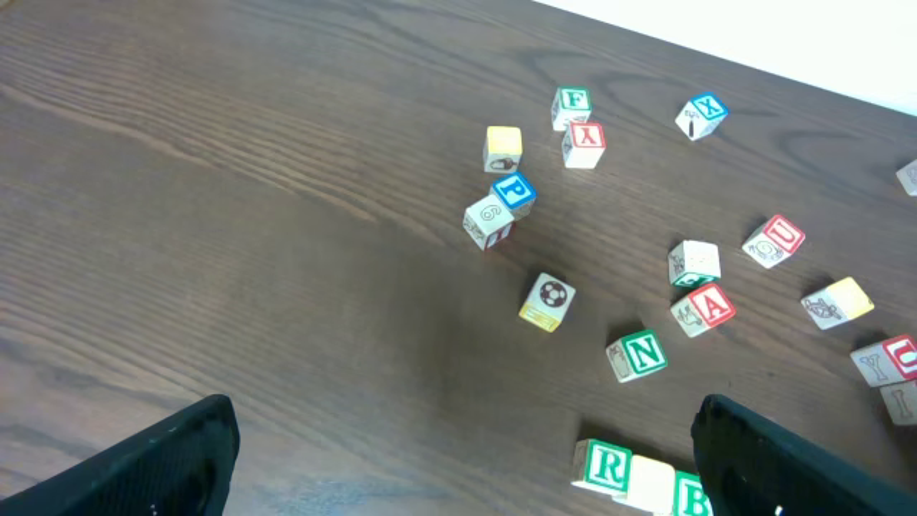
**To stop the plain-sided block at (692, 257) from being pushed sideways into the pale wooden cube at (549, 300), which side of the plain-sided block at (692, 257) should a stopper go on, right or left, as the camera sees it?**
left

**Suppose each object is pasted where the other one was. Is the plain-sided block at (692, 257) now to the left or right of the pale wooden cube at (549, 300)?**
left

